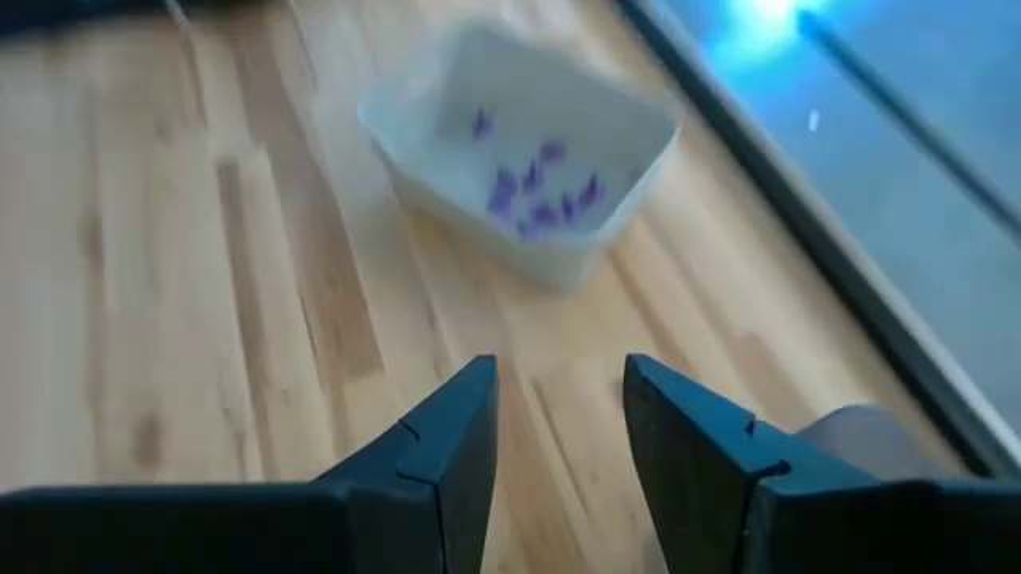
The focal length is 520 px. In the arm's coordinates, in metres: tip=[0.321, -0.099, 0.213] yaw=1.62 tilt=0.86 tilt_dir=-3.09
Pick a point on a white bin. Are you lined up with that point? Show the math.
White bin: pixel (519, 152)
Spot straight below the gripper: (540, 504)
Gap right in the image ~ -0.014 m
Gap up in the image ~ 0.272 m
Image right, in the arm's axes = (cos(yaw), sin(yaw)) = (cos(1.62), sin(1.62)) = (-0.049, 0.999)
Image up, in the arm's axes = (-sin(yaw), cos(yaw)) = (-0.999, -0.049)
Move = gap right * image right + gap up * image up = -0.014 * (-0.049, 0.999) + 0.272 * (-0.999, -0.049) = (-0.271, -0.027) m
Target = tip + move = (0.321, -0.099) + (-0.271, -0.027) = (0.050, -0.126) m
Distance to move = sqrt((-0.271)**2 + (-0.027)**2) = 0.272 m
Lined up (within 0.02 m)? 0.272 >= 0.02, so no
